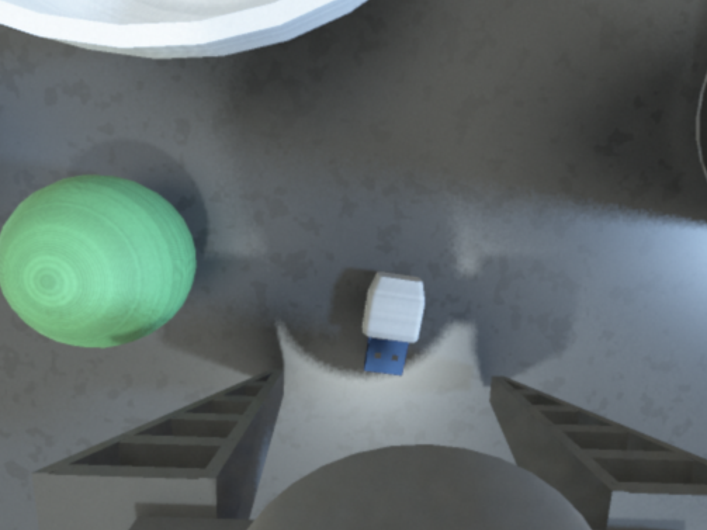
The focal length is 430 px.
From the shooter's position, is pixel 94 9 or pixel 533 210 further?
pixel 533 210

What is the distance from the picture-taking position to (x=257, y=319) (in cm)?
13.6

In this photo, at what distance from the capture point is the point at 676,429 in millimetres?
146

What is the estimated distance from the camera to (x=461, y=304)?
0.445 feet

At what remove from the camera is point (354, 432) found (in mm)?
144

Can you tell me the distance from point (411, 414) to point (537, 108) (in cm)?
10.2

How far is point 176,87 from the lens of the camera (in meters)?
0.122

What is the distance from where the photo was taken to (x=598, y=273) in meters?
0.134

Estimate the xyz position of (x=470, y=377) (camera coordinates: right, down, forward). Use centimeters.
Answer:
(3.8, 3.7, 14.1)

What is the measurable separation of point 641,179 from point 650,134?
0.013m

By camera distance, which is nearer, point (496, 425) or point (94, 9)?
point (94, 9)

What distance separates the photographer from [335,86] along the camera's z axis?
0.401 feet

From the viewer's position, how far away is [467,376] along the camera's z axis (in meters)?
0.141

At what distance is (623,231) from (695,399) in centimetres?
6.4

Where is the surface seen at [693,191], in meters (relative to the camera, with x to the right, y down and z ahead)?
(0.102, -0.022, 0.129)

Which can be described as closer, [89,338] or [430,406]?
[89,338]

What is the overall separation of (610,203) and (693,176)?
0.082ft
